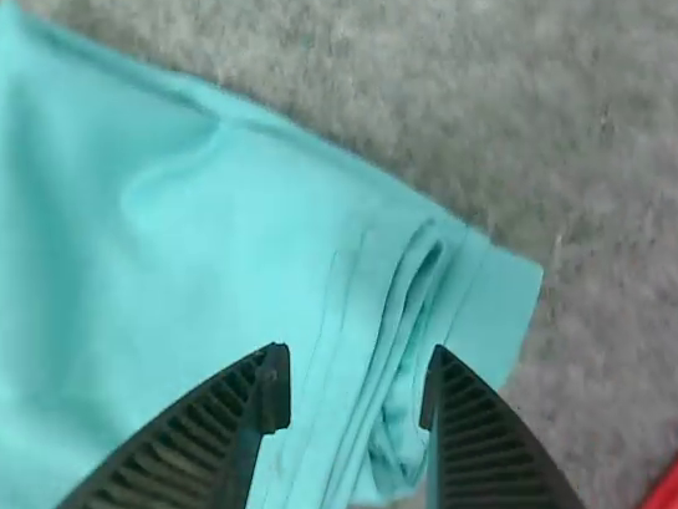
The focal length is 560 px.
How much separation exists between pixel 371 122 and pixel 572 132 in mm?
70

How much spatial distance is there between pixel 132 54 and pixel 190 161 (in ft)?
0.133

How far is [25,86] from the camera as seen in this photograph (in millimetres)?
175

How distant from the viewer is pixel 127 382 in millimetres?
195

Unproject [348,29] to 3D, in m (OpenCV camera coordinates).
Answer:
(0.003, -0.075, 0.191)

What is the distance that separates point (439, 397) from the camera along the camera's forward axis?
4.41 inches

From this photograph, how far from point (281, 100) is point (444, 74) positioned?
5.6 cm

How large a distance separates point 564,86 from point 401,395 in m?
0.119

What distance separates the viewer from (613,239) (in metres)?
0.207

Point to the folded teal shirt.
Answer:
(158, 271)

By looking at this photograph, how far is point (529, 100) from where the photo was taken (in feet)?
0.650

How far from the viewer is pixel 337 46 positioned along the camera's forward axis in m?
0.192

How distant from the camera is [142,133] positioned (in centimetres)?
18.6

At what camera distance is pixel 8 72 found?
17.3cm

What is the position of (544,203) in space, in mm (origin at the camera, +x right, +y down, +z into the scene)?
(72, -18, 204)
